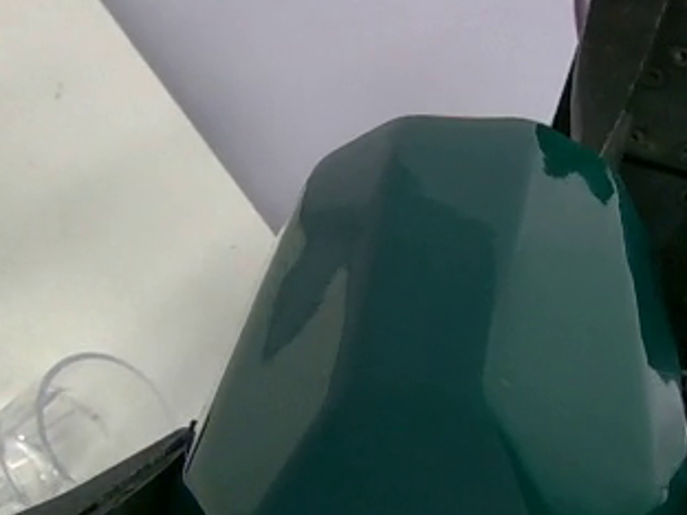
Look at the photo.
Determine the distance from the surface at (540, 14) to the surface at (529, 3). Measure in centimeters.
1.3cm
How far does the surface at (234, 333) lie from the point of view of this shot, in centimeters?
71.3cm
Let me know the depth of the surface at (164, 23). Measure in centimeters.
82.8cm
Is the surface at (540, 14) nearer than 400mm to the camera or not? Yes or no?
no
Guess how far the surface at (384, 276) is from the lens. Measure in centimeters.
12.7cm
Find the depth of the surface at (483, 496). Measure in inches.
3.9in
